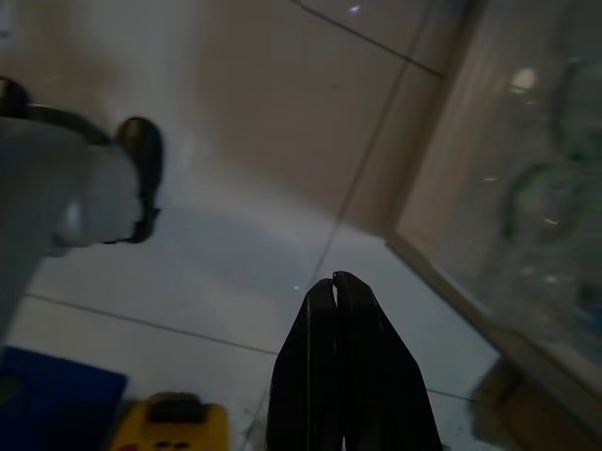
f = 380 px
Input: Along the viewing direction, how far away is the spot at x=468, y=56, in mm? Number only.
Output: 518
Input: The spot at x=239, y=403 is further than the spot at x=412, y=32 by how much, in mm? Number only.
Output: 145
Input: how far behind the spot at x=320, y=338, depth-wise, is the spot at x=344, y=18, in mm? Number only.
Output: 519
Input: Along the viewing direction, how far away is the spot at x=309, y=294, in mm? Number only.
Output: 94
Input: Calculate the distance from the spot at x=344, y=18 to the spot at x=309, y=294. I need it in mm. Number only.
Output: 607
